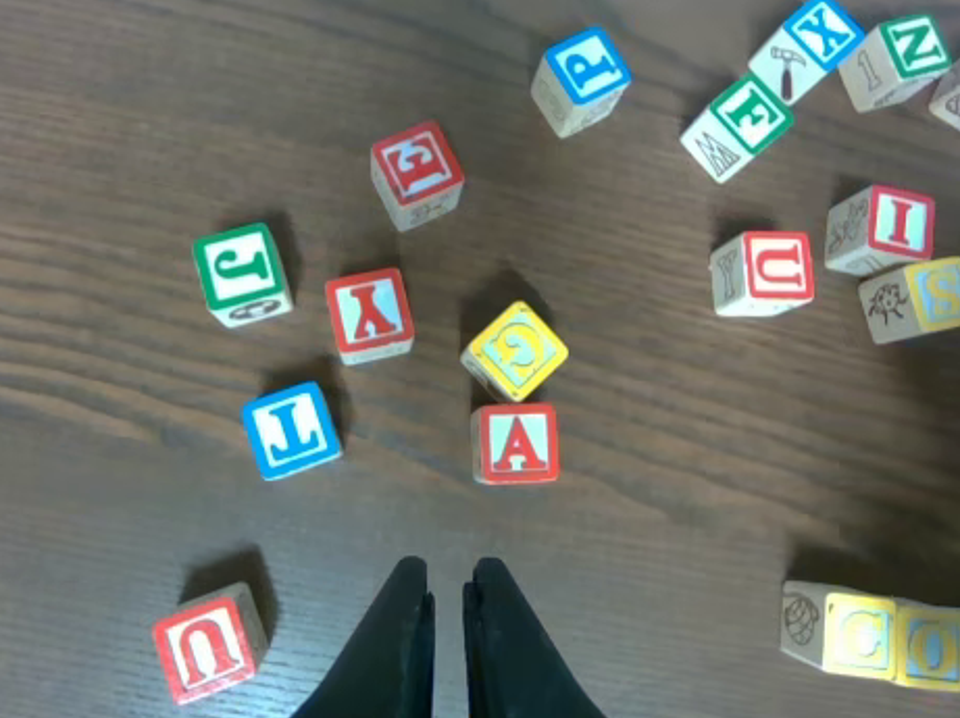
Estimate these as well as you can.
- the blue-lettered wooden cube at (288,419) span across: 1.2 inches
- breadth of the yellow cube at (515,352): 1.3 inches
- the blue-lettered wooden cube at (288,419) observed depth: 10.1 inches
- the yellow cube at (515,352) z distance from camera: 10.5 inches
